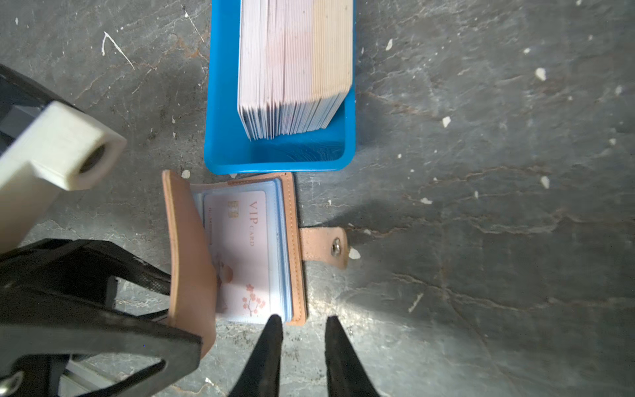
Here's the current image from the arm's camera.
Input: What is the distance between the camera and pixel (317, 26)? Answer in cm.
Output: Pixel (317, 26) lies at roughly 11.5 cm from the camera.
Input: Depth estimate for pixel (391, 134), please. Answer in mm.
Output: From the viewpoint of this photo, pixel (391, 134) is 150 mm away.
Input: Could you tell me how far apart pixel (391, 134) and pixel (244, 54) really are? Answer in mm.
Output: The distance of pixel (391, 134) from pixel (244, 54) is about 102 mm.
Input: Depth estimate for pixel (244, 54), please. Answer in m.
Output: The distance between the lens and pixel (244, 54) is 0.126 m.
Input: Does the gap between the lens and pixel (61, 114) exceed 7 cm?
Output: Yep.
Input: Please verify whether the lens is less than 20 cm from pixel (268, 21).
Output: Yep.
